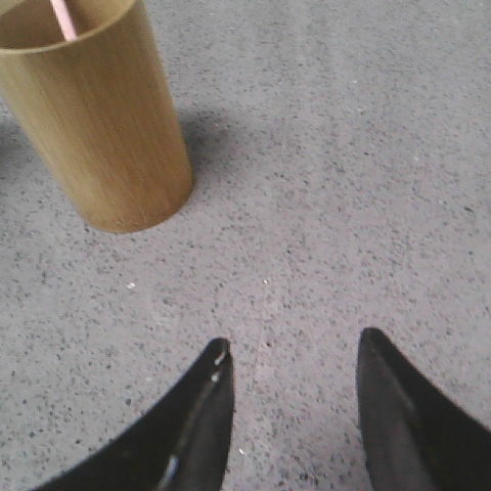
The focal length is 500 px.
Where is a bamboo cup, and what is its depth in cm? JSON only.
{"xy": [88, 97], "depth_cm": 23.6}
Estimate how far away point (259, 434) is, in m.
0.243
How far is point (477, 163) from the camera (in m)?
0.344
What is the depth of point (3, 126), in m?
0.385
